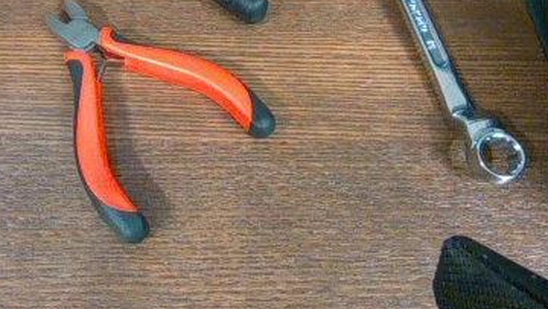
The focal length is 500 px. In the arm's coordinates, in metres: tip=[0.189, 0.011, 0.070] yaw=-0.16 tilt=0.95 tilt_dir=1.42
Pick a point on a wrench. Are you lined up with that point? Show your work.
Wrench: at (417, 9)
Where the gripper would land, going straight down: (207, 304)
Error right in the image ~ 0.092 m
Error up in the image ~ 0.117 m
Image right, in the arm's axes = (cos(yaw), sin(yaw)) = (cos(-0.16), sin(-0.16)) = (0.987, -0.159)
Image up, in the arm's axes = (-sin(yaw), cos(yaw)) = (0.159, 0.987)
Move = error right * image right + error up * image up = 0.092 * (0.987, -0.159) + 0.117 * (0.159, 0.987) = (0.109, 0.101) m
Goal = tip + move = (0.189, 0.011) + (0.109, 0.101) = (0.298, 0.112) m
Distance to move = sqrt(0.109**2 + 0.101**2) = 0.149 m
Lined up (within 0.02 m)? 0.149 >= 0.02, so no
